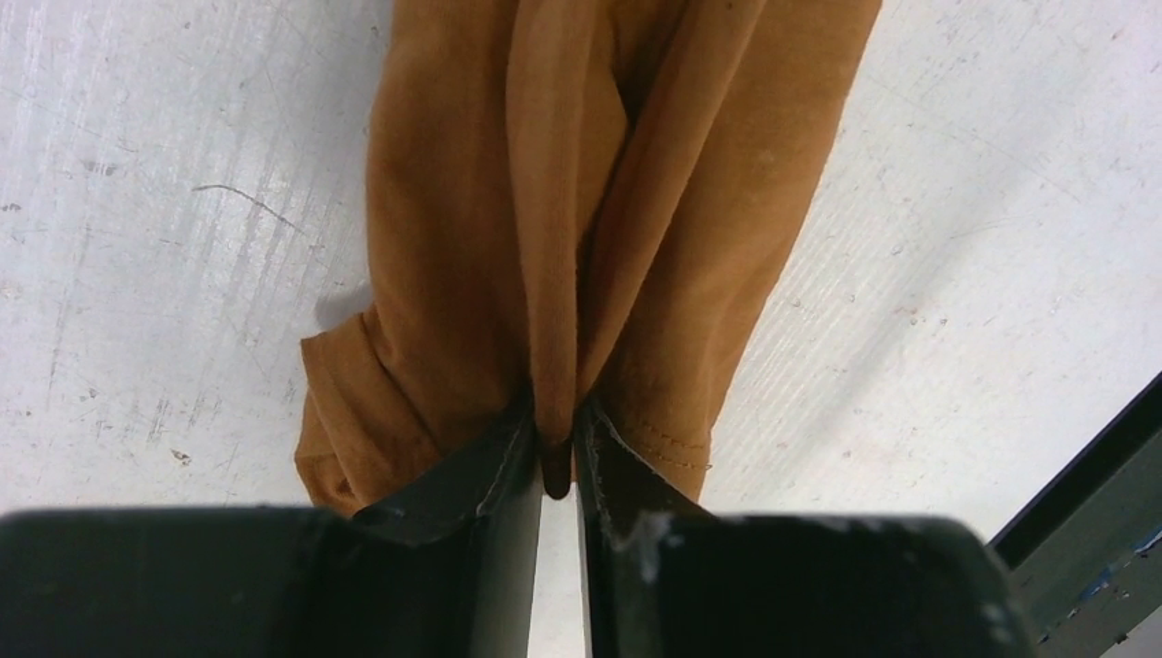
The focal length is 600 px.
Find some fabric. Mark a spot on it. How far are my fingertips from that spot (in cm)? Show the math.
Where the fingertips would meet: at (557, 404), depth ≈ 14.9 cm
Fabric: at (603, 130), depth ≈ 10.8 cm
Forward = object depth - fingertip depth = 10.8 - 14.9 = -4.1 cm
Right of the fingertips ≈ 1.0 cm
Down from the fingertips ≈ -5.5 cm
Total distance = sqrt(forward^2 + right^2 + down^2) = sqrt((-4.1)^2 + 1.0^2 + (-5.5)^2) = 6.9 cm
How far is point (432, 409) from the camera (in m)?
0.127
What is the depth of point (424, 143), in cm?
10.6
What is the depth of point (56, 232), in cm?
10.8
